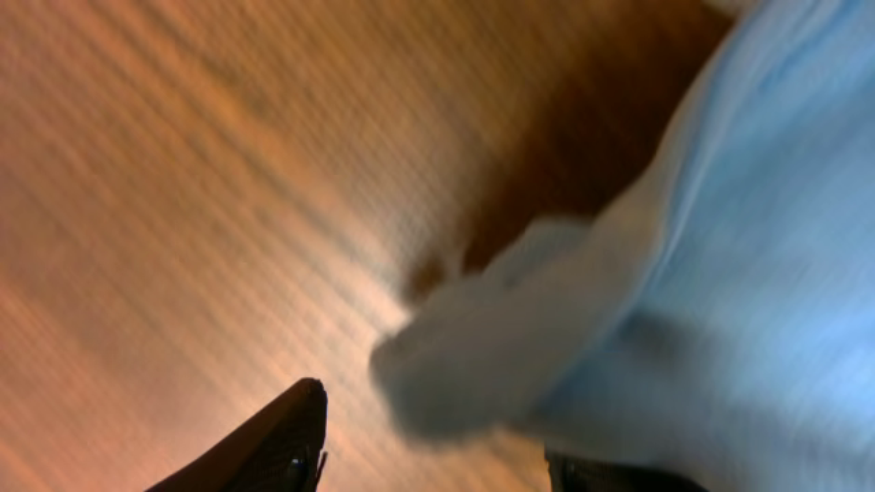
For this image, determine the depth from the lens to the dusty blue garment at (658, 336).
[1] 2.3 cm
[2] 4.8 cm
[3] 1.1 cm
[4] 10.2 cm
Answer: 4
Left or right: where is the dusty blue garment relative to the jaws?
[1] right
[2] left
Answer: 1
